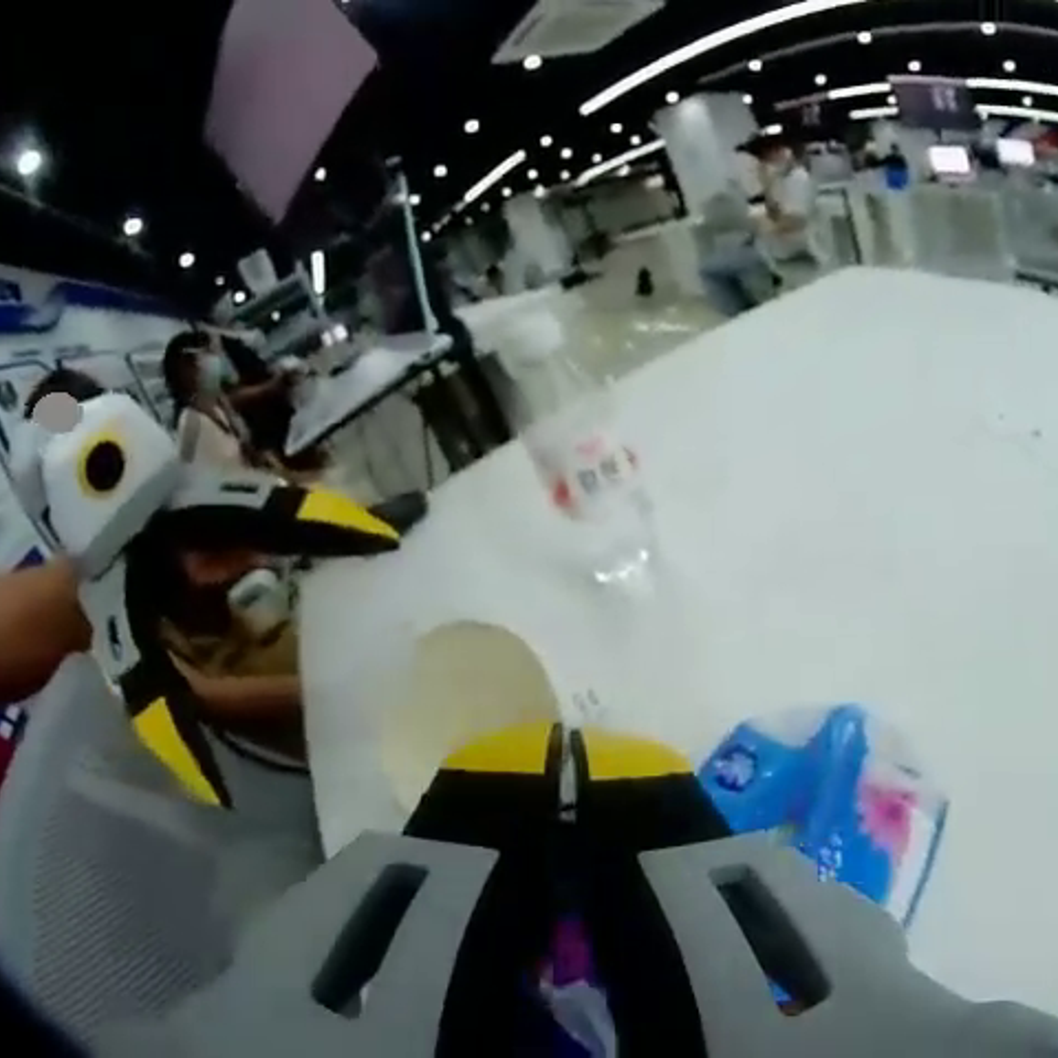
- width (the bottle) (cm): 6
